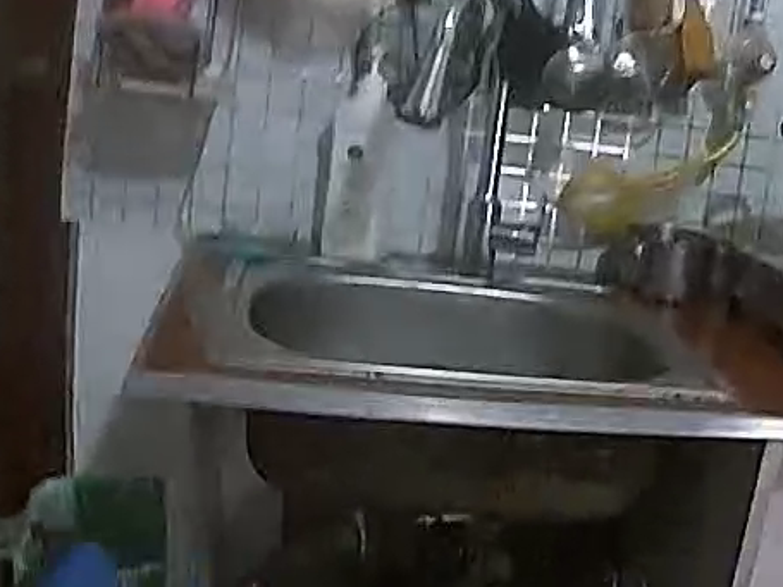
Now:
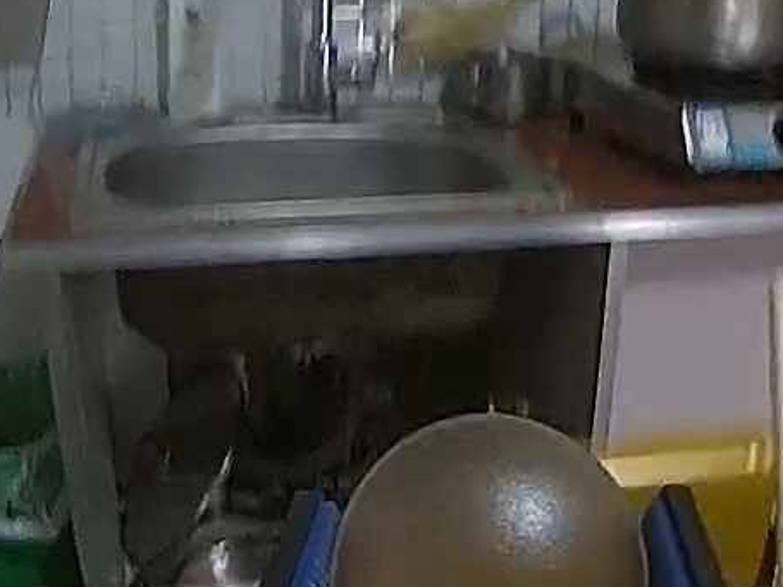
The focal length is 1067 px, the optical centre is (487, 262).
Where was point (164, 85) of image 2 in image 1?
[319, 221]
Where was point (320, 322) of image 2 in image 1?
[454, 490]
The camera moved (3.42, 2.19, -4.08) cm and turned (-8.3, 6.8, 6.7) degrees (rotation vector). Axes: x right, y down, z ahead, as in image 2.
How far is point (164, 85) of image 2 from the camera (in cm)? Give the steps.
In image 1: (319, 221)
Lens distortion: too large to triangulate
Depth by eye: about 143.3 cm
